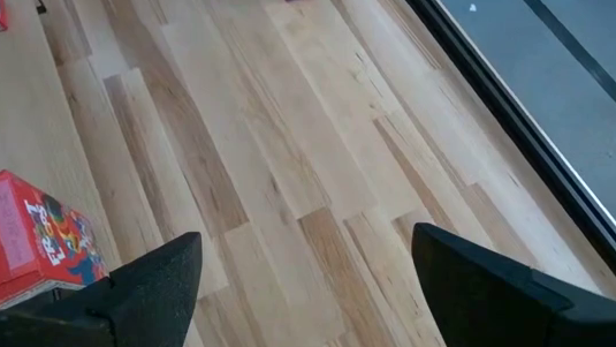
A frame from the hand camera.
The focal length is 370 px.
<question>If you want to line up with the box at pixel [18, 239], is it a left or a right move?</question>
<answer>Easy: left.</answer>
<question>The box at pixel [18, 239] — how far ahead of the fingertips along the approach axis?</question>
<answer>Roughly 8.7 centimetres ahead of the tips.</answer>
